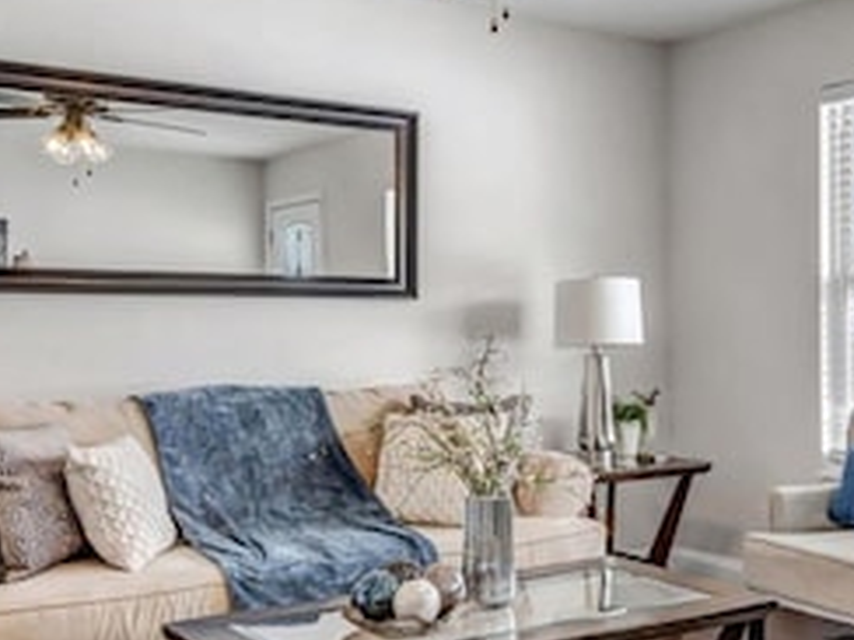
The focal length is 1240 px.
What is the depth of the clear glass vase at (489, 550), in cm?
302.3
